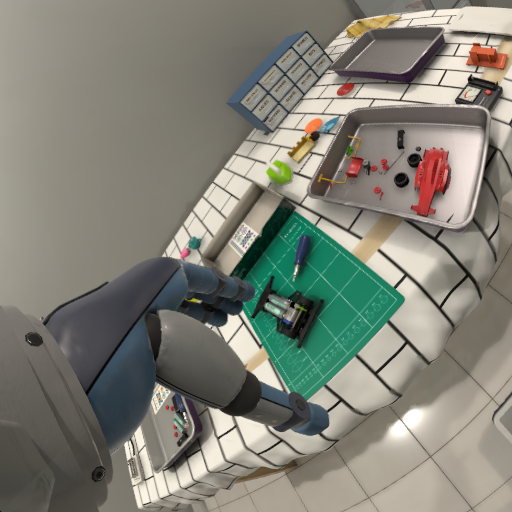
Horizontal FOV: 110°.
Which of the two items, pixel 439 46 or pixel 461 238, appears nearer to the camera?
pixel 461 238

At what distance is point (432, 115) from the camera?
34.8 cm

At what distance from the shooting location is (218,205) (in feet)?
2.646

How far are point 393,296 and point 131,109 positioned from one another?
0.881 metres

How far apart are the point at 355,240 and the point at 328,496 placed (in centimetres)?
113.5

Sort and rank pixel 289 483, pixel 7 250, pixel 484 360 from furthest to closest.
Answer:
pixel 289 483
pixel 7 250
pixel 484 360

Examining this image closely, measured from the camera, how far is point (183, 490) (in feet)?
1.420

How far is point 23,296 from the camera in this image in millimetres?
826

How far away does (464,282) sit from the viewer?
0.938 feet

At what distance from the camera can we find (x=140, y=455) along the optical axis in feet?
1.902

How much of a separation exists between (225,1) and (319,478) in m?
1.900

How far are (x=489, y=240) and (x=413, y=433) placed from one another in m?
0.848

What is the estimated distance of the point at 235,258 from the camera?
620 mm

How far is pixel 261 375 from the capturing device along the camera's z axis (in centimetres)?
42.9

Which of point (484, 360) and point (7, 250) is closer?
point (484, 360)

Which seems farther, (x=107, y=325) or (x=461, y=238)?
(x=461, y=238)

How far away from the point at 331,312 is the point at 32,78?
105.5 cm

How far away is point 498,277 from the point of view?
2.333ft

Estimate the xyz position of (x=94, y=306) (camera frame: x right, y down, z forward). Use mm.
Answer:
(-44, 14, 63)

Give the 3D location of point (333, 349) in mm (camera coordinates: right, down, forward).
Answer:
(112, 135, 356)

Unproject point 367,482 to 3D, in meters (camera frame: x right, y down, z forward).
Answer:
(0.444, 0.901, 0.721)

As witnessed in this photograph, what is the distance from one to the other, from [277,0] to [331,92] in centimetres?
49.7

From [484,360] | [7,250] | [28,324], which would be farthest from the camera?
[7,250]
